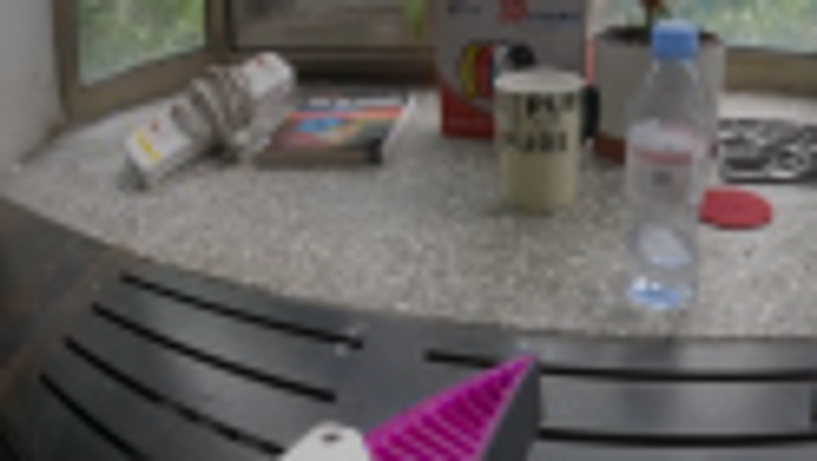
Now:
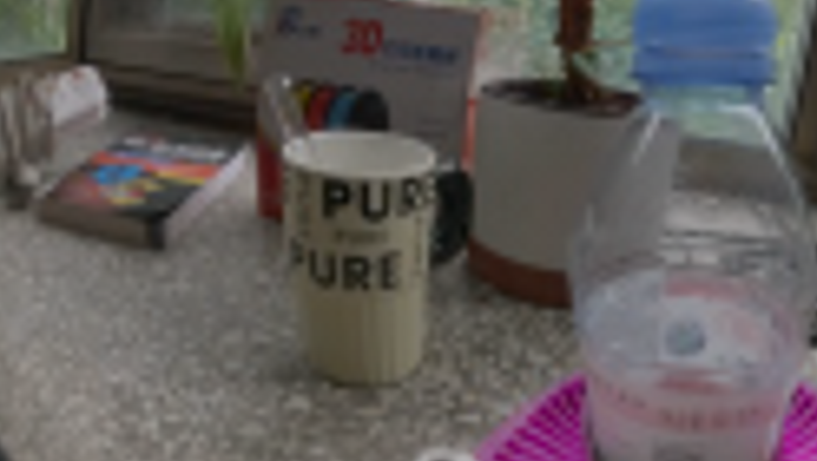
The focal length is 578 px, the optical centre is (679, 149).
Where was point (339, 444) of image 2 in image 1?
[536, 237]
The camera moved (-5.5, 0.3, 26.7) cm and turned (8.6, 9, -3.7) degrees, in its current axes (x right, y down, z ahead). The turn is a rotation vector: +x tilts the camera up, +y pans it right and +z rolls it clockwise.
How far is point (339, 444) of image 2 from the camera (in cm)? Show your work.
In image 1: (536, 237)
Lens distortion: too large to triangulate
Depth ≈ 21.9 cm
